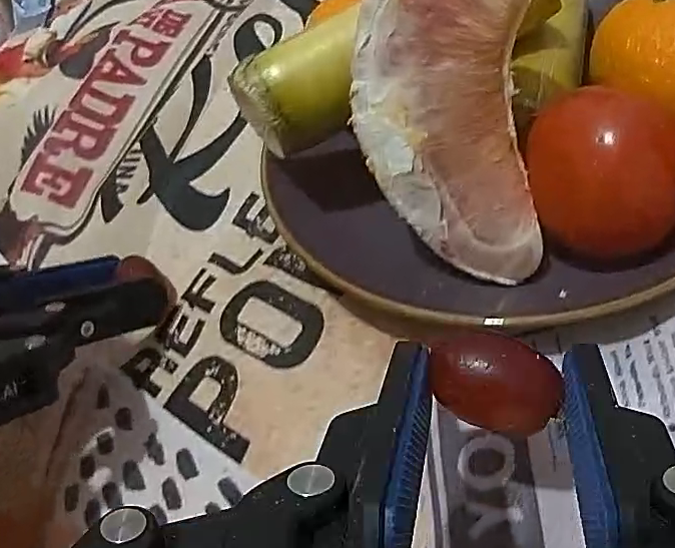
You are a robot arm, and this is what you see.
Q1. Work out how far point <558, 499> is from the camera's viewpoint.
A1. 144 millimetres

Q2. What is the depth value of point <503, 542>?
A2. 144 millimetres

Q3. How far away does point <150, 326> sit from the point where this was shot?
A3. 236 millimetres

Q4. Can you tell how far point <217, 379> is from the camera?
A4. 208 millimetres

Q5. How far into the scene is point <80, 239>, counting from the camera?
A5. 288 millimetres

